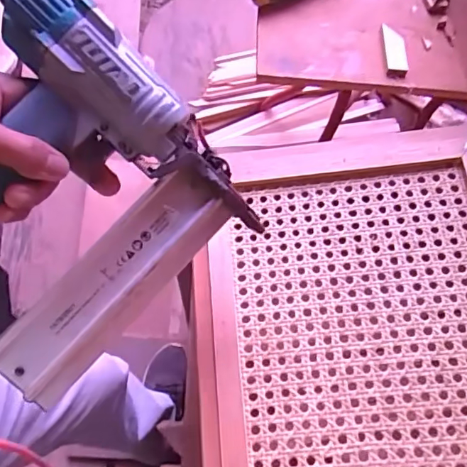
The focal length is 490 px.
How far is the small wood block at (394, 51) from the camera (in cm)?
52.0
